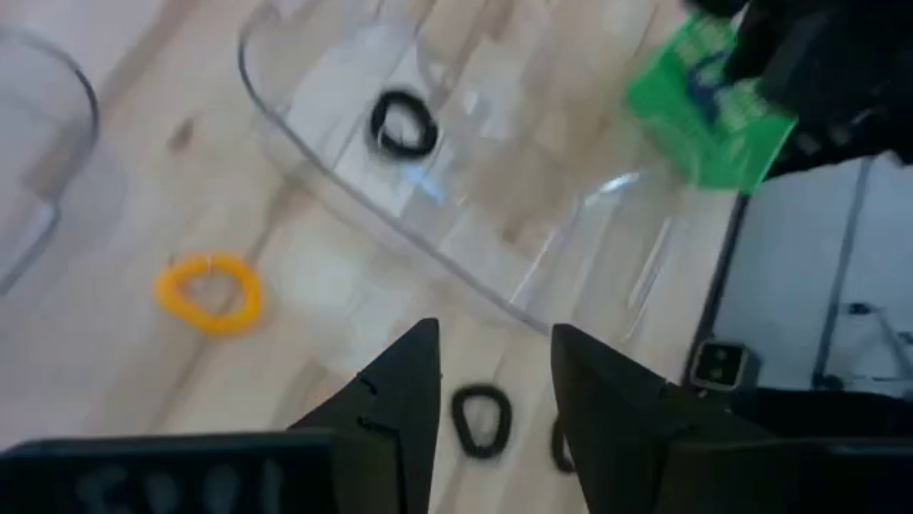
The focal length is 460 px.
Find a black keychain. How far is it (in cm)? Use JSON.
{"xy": [397, 99], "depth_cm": 32.7}
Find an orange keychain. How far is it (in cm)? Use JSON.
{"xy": [230, 323], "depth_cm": 27.5}
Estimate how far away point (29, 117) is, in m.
0.244
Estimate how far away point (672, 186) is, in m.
0.448
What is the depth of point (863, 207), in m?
2.150
